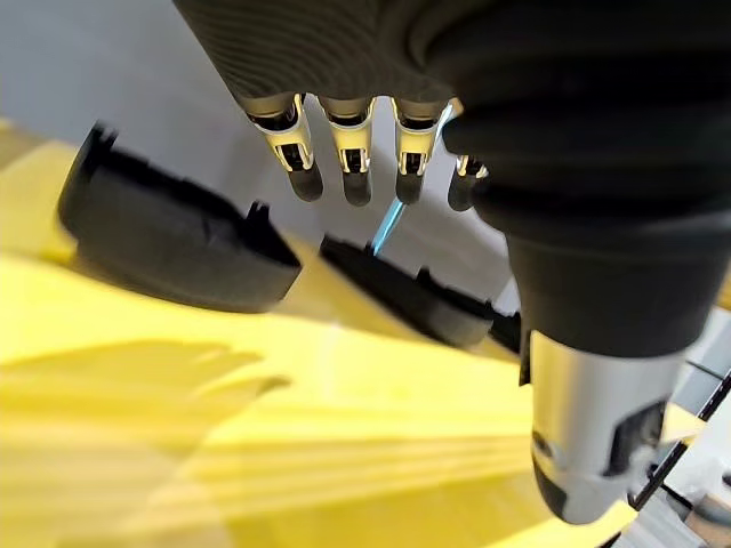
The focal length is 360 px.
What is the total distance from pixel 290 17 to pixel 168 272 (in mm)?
157

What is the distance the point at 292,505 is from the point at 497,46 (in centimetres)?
14.5

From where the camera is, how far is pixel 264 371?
0.588 ft

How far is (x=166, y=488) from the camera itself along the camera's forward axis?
0.104m

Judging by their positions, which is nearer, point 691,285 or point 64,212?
point 691,285

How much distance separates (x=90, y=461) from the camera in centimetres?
10.0

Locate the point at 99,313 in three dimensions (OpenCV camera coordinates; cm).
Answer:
(-12.5, 0.9, 16.4)

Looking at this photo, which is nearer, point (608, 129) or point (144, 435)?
point (608, 129)

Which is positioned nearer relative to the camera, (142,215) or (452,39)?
(452,39)

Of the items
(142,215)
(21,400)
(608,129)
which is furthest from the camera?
(142,215)

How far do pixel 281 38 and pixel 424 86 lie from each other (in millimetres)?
36

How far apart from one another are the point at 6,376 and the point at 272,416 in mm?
87

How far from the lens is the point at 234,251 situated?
0.197 metres

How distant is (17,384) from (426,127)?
0.181 m

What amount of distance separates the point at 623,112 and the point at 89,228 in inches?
9.10

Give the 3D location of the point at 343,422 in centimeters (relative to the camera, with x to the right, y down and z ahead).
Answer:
(-1.5, 6.3, 17.4)

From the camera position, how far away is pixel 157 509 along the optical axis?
3.83 inches

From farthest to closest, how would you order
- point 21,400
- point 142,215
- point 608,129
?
point 142,215, point 21,400, point 608,129

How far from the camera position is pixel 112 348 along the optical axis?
5.76 inches

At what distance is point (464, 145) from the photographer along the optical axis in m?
0.072

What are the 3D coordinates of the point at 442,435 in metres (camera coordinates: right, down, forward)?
(0.041, 0.083, 0.210)

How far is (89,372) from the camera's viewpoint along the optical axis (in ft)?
0.424

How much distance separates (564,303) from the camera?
67 millimetres
